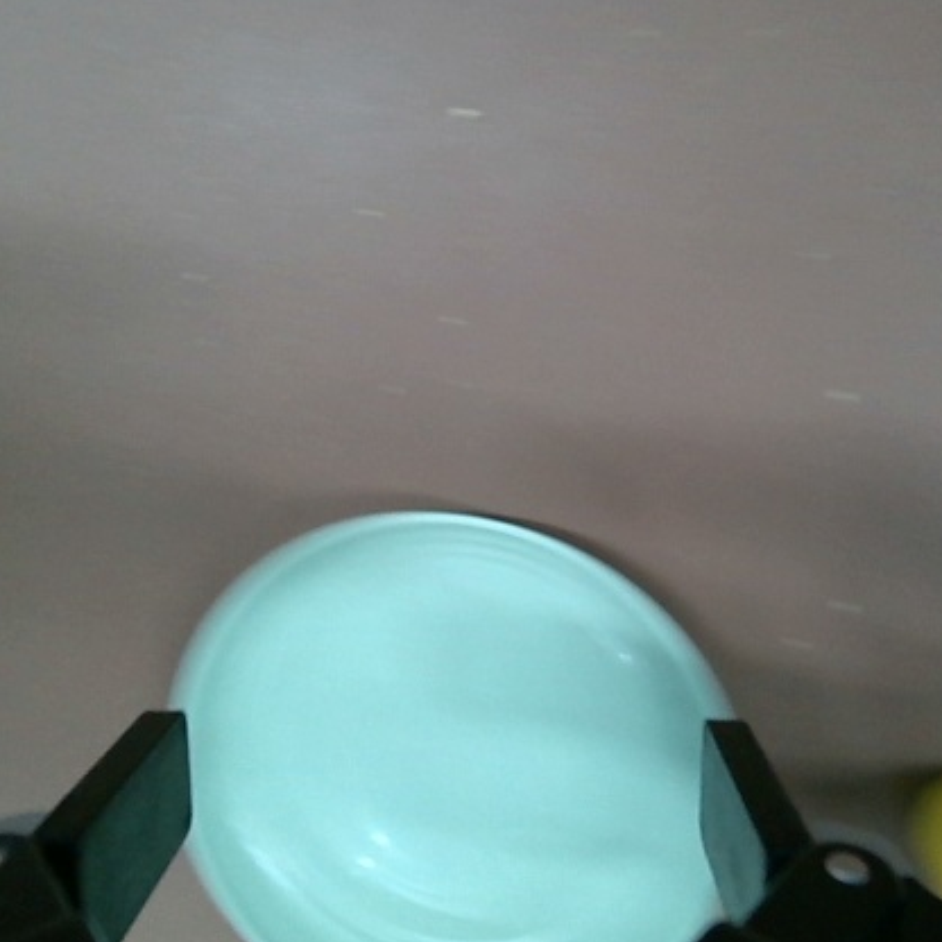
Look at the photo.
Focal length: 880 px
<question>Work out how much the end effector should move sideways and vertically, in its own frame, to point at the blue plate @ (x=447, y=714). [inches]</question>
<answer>left: 0.4 in; down: 2.6 in</answer>
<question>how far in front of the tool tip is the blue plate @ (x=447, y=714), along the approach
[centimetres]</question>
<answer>approx. 15.1 cm</answer>
